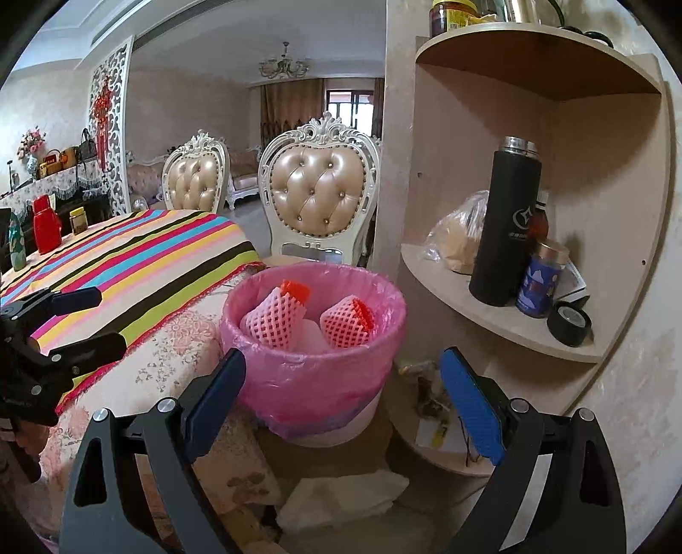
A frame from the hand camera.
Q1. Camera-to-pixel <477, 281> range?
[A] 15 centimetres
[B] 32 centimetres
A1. [B] 32 centimetres

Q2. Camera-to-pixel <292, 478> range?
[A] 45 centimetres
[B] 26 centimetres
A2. [A] 45 centimetres

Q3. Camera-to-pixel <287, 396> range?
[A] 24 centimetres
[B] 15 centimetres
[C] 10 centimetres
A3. [A] 24 centimetres

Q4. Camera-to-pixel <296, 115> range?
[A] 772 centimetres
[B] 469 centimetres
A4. [B] 469 centimetres

